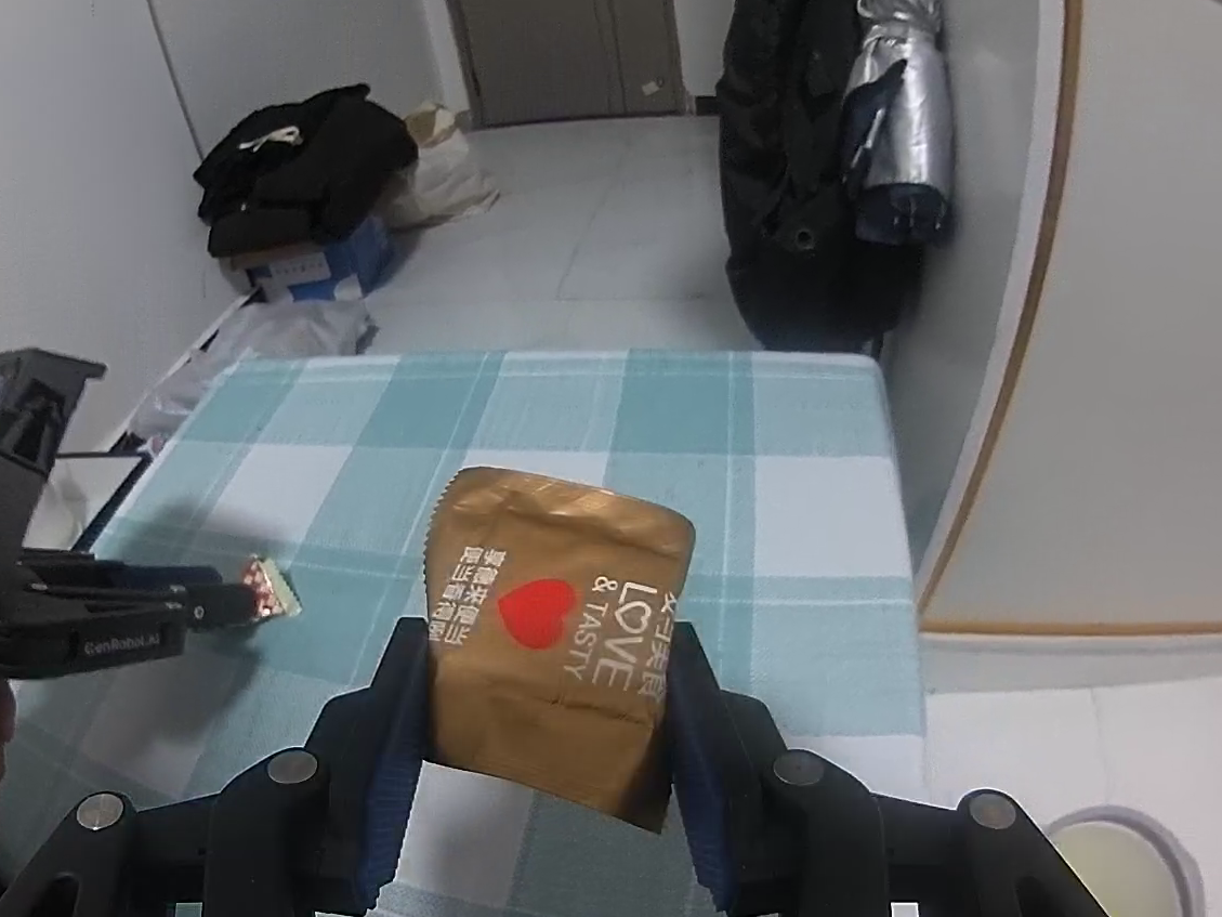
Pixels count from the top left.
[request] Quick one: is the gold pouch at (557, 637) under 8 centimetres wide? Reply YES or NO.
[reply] YES
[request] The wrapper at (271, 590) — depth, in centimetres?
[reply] 28.6
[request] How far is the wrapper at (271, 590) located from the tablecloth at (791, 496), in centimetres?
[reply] 24.1
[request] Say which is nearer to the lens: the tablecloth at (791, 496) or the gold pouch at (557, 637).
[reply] gold pouch
